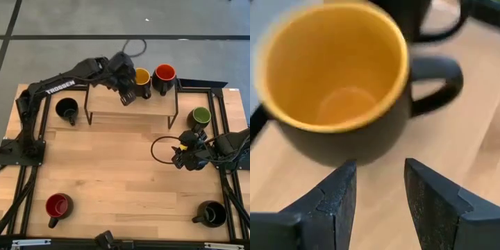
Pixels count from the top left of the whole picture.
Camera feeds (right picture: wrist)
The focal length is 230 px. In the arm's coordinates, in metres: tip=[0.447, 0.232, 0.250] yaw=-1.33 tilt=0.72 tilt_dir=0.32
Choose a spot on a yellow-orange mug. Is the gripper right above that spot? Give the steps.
Yellow-orange mug: pixel (336, 69)
Spot straight below the gripper: (378, 189)
Offset right in the image ≈ -0.030 m
Offset up in the image ≈ 0.083 m
Image right, in the arm's axes = (cos(yaw), sin(yaw)) = (cos(-1.33), sin(-1.33)) = (0.238, -0.971)
Image up, in the arm's axes = (-sin(yaw), cos(yaw)) = (0.971, 0.238)
Move = offset right · image right + offset up · image up = -0.030 · (0.238, -0.971) + 0.083 · (0.971, 0.238) = (0.073, 0.049) m
Goal = tip + move = (0.447, 0.232) + (0.073, 0.049) = (0.520, 0.281) m
Distance to move = √(0.073² + 0.049²) = 0.088 m
Lined up (within 0.02 m)? 0.088 ≥ 0.02, so no
